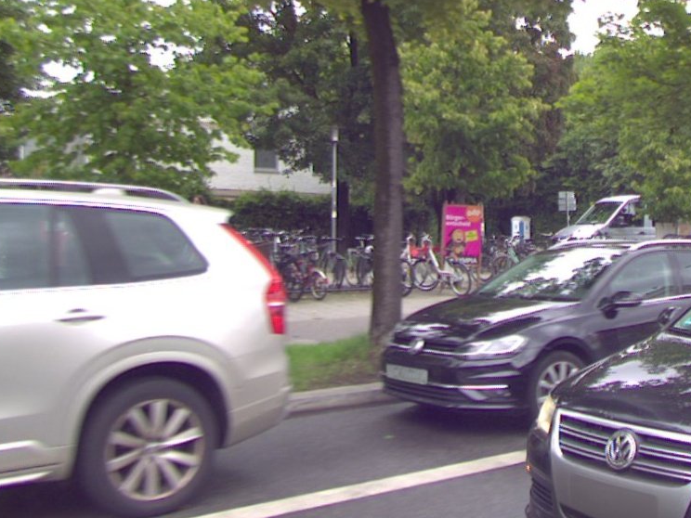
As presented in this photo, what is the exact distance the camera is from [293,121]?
88.4 ft

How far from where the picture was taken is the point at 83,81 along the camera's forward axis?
14623 mm

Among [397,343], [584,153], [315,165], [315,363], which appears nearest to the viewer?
[397,343]

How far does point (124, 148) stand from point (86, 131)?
0.63 m

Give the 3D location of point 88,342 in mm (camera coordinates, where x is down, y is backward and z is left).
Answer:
(406, -4926, 1295)

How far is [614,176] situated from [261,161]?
24241mm

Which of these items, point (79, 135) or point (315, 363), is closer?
point (315, 363)

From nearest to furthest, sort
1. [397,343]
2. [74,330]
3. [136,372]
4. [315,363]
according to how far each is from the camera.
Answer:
1. [74,330]
2. [136,372]
3. [397,343]
4. [315,363]

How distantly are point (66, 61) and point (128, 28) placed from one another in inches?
87.4

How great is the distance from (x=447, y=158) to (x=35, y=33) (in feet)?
26.4

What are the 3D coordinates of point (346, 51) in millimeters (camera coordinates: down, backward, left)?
(-6825, -31516, -123)

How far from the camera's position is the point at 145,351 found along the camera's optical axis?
16.8 ft

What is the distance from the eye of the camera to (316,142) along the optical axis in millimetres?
27434

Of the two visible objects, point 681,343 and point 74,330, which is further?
point 74,330

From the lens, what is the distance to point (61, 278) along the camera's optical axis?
4.91 metres

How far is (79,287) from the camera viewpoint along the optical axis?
4996 millimetres

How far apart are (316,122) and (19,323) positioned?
2287 centimetres

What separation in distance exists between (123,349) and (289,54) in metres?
23.2

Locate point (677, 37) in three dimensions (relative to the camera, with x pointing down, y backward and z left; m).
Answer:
(-2.88, -11.97, -4.49)

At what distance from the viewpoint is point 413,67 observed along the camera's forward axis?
1940 centimetres

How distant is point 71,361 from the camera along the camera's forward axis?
16.0ft

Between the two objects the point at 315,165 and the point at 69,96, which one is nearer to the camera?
the point at 69,96

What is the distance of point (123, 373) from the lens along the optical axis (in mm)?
5327
